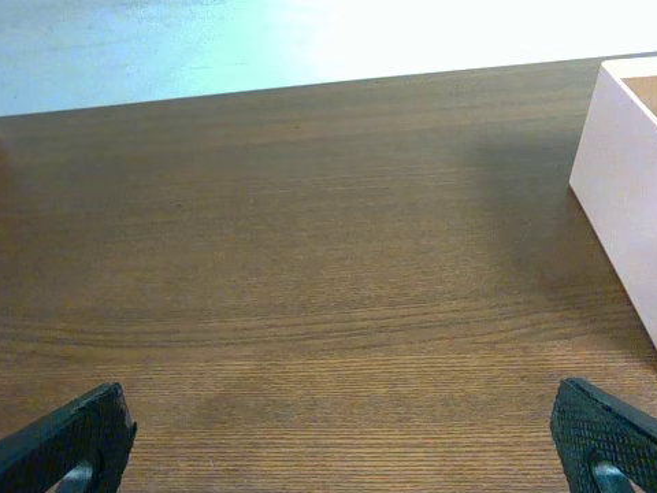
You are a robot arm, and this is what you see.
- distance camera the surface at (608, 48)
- about 543 millimeters
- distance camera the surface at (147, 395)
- about 274 millimeters
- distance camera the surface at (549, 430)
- about 223 millimeters
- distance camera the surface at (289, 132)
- about 502 millimeters
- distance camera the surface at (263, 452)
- about 238 millimeters
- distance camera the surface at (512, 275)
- about 303 millimeters
